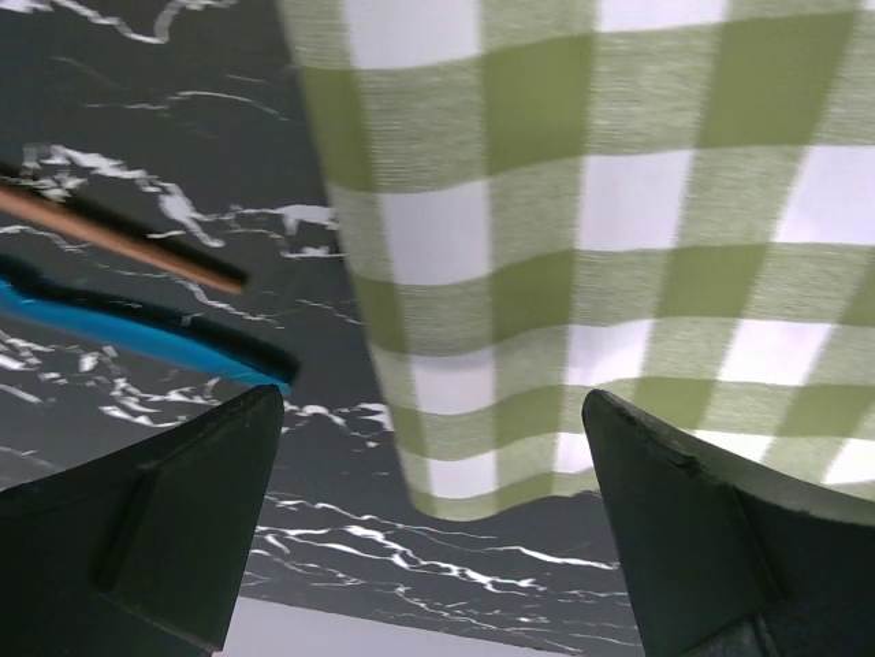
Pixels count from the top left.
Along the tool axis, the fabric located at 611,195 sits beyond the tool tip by 24 millimetres.
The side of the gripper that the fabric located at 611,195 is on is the right.
